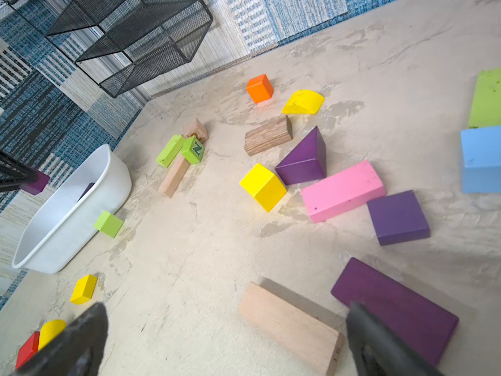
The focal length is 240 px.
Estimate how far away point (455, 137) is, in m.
0.19
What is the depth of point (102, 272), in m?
0.37
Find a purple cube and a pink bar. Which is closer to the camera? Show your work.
Purple cube: at (399, 219), depth ≈ 16.8 cm
Pink bar: at (338, 194), depth ≈ 20.4 cm
Comparison: 16.8 < 20.4
Answer: purple cube
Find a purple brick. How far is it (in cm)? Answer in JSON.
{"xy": [418, 320], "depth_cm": 13.6}
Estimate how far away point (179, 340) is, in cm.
23.2
